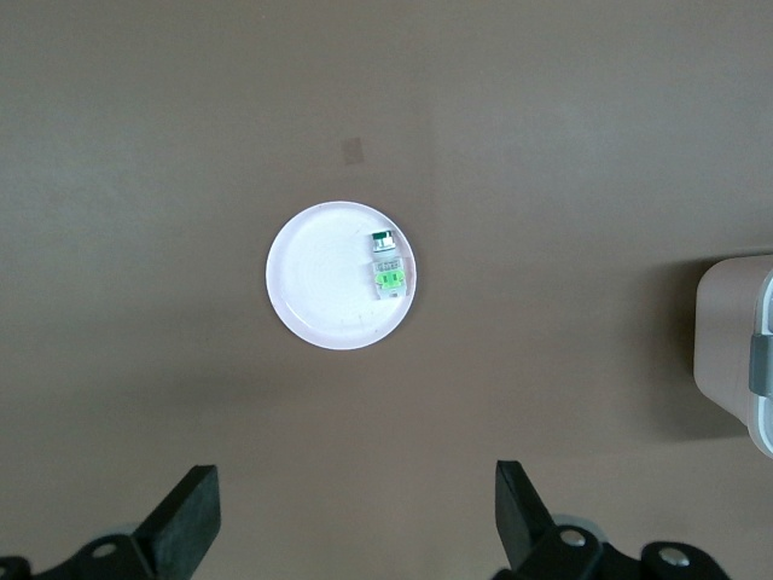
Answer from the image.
With the gripper opened to 30 cm, will the white plate fit between the fingers? Write 1 for yes and 0 for no.

1

Where along the depth axis is the white plate, counting from the camera? [centimeters]

59.4

